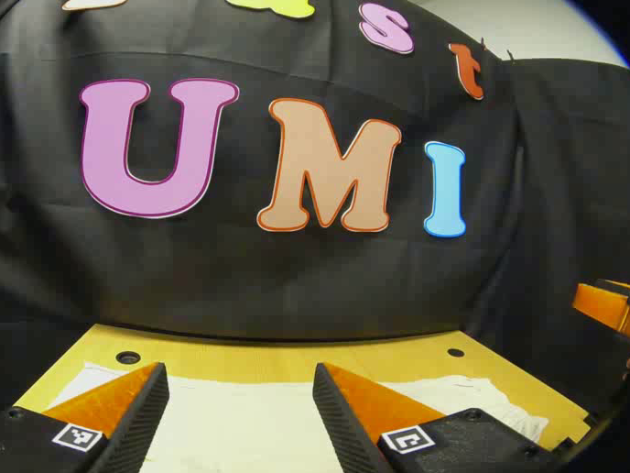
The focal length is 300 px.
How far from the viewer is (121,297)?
0.540 metres

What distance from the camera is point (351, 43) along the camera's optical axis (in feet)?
1.941

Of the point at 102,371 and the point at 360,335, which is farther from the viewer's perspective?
the point at 360,335

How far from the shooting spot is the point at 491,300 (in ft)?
2.701

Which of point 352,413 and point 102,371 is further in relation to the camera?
point 102,371

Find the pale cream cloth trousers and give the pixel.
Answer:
(246,464)

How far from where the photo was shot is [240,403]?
417 mm

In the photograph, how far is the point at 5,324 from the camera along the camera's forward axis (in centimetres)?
36.5

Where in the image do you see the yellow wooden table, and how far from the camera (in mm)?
[292,360], 615 mm

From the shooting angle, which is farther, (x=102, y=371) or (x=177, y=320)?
(x=177, y=320)

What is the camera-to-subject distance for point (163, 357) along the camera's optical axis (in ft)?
1.684

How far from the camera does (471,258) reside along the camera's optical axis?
0.787 meters

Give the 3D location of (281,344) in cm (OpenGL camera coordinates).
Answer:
(-7.3, -30.6, -68.8)

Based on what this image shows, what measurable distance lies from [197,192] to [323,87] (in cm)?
38.5

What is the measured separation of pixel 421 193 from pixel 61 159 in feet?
2.792

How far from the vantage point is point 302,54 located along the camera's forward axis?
0.564 meters

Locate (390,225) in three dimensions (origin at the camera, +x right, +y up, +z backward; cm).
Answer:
(18.3, 3.1, -68.9)

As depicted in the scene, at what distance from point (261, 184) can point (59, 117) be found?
19.63 inches

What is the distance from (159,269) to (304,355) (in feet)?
1.329
